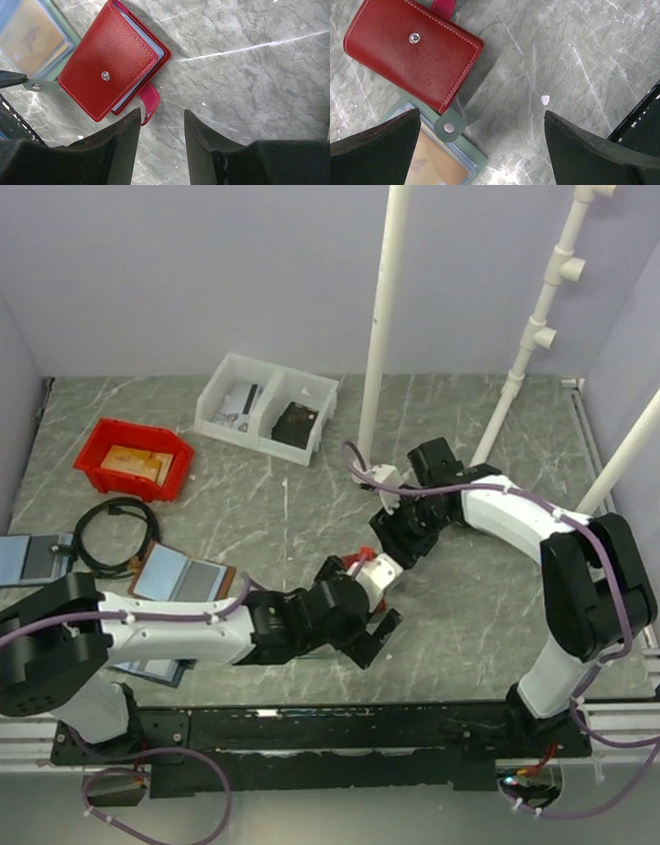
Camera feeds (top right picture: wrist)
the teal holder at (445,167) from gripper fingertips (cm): 8
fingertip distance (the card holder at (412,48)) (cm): 8
